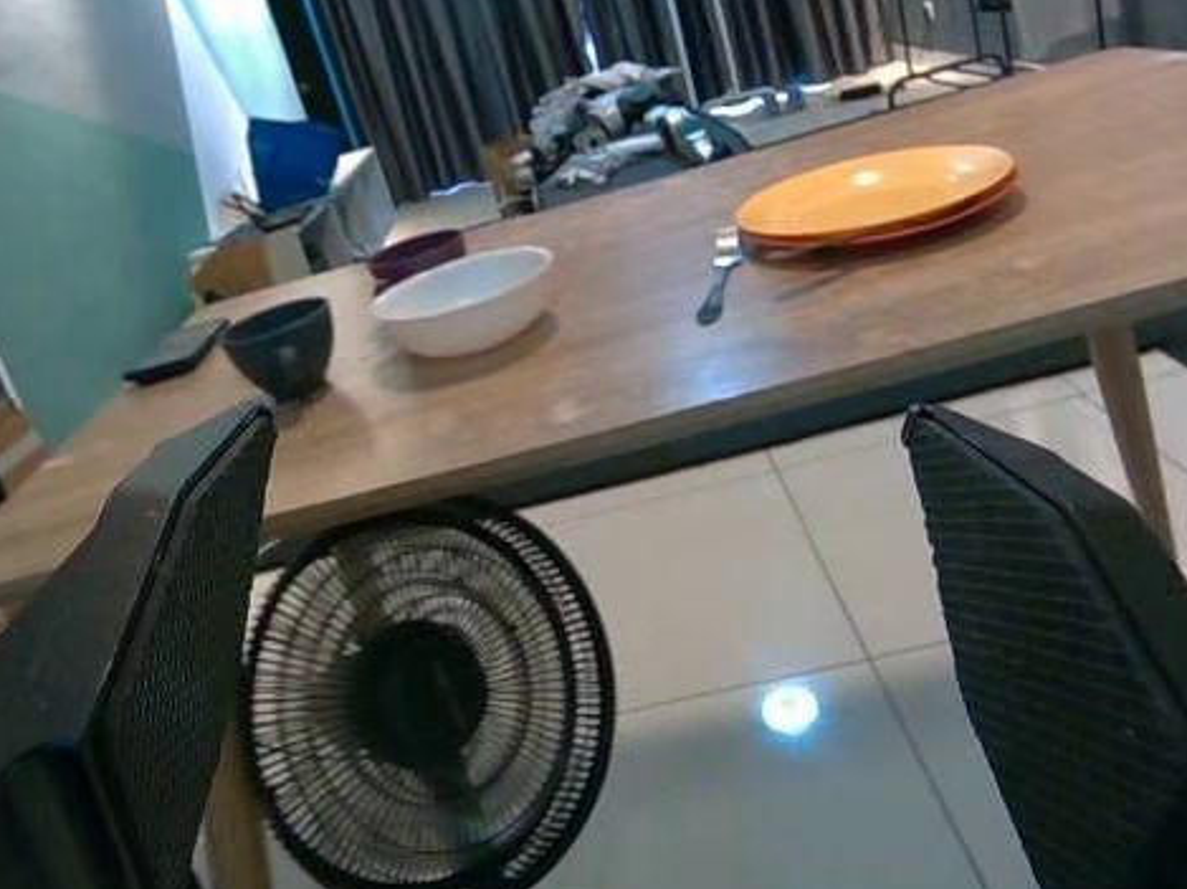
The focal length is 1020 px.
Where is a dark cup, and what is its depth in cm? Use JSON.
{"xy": [282, 345], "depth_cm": 73.9}
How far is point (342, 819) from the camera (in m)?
0.754
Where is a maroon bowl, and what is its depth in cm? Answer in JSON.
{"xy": [416, 252], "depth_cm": 91.1}
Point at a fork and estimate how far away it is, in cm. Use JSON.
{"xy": [722, 267], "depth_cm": 76.3}
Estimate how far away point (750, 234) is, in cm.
76.8
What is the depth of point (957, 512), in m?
0.097
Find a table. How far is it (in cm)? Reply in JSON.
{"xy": [633, 381], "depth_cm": 61.0}
